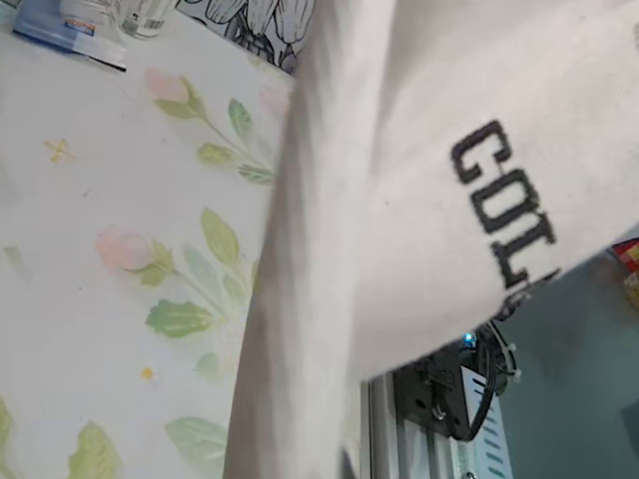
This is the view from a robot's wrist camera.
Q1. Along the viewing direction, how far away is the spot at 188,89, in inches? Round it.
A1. Approximately 25 in.

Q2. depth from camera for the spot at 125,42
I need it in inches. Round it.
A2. It's about 24 in away.

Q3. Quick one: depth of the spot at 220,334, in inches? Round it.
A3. It's roughly 20 in from the lens.

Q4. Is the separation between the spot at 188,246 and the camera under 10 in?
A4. No

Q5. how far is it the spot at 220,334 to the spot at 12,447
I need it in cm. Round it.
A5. Somewhere around 16 cm.

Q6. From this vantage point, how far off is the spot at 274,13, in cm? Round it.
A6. That's 77 cm.

